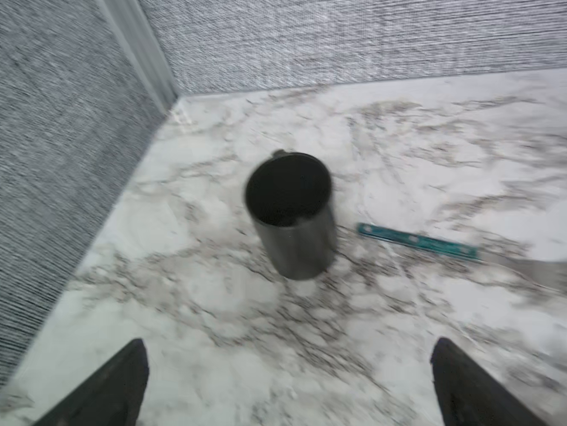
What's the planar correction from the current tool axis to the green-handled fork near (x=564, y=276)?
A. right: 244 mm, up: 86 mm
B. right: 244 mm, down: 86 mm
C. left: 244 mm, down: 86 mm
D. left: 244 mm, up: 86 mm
B.
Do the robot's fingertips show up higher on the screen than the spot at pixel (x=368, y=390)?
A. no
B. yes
B.
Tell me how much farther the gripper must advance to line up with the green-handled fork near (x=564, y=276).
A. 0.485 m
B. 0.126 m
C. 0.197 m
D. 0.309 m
B.
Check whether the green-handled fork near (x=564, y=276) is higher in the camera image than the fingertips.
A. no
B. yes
B.
